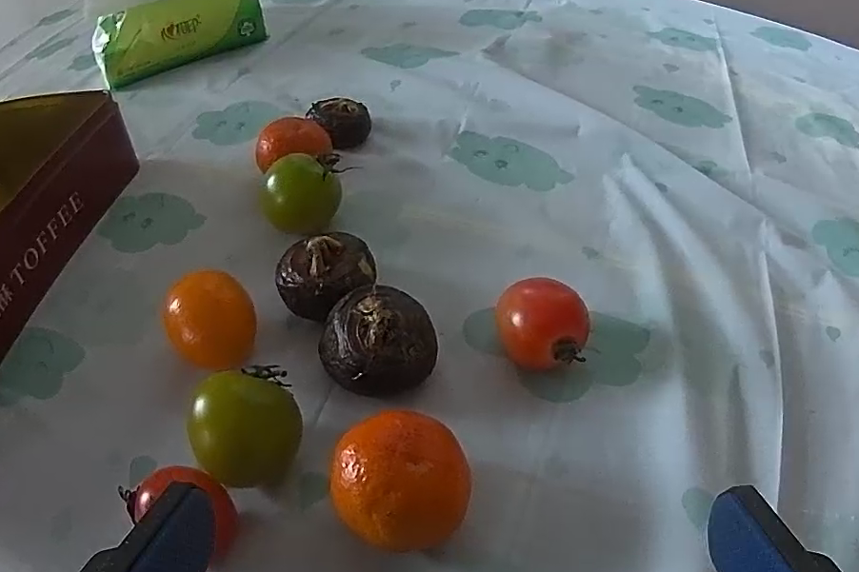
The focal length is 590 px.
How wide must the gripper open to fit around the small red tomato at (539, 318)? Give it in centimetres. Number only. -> 3.2
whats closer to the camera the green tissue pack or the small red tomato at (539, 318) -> small red tomato
